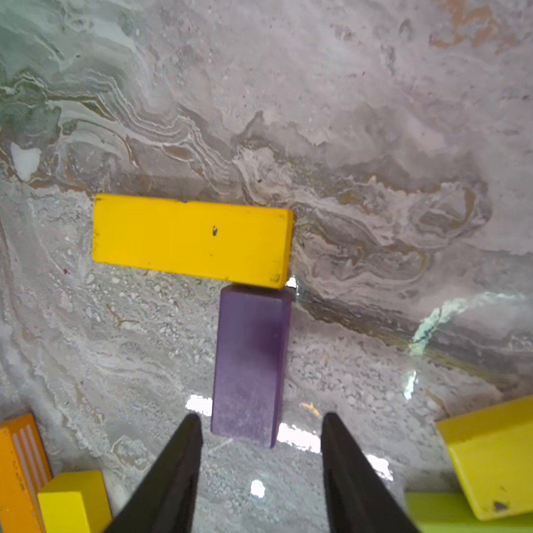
Can you tell whether the purple block at (x=253, y=309) is broader than 60 millimeters?
Nope.
Where along the depth axis is the orange block at (x=10, y=448), counting from the camera? In mm, please.
162
Find the distance between the purple block at (x=253, y=309) and the camera. In mm, please.
123
